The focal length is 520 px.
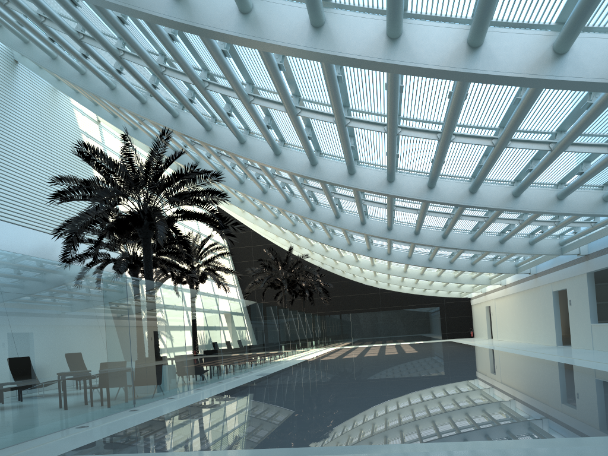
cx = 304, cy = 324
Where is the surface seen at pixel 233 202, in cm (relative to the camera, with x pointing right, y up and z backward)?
(-347, 600, -2555)

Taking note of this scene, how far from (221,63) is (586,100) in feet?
18.5

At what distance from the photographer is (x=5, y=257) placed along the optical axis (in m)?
7.07

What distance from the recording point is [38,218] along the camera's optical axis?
62.8 feet

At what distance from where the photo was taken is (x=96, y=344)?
911 centimetres

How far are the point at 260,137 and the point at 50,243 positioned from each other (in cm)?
1074

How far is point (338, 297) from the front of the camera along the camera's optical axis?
4350 cm

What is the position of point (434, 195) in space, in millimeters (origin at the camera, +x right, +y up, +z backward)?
(3071, 3019, -12142)

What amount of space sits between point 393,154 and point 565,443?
7.03 metres

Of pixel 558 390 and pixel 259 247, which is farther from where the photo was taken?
pixel 259 247

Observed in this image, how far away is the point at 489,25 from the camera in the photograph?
621 cm

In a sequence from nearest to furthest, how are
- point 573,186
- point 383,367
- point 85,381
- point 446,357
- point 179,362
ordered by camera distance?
point 85,381 < point 573,186 < point 179,362 < point 383,367 < point 446,357

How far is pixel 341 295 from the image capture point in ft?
143

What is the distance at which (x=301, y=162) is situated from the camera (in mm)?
12661

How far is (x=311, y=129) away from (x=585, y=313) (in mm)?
12286

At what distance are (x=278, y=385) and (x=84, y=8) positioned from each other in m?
8.94

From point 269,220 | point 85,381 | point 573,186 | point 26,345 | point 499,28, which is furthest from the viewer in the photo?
point 269,220

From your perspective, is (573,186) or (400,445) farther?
(573,186)

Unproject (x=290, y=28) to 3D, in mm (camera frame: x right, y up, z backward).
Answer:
(-174, 3675, -6437)

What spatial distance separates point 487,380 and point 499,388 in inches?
60.3

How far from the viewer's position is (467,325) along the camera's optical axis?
4181 cm

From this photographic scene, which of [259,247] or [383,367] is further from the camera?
[259,247]

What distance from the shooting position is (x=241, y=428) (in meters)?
7.31
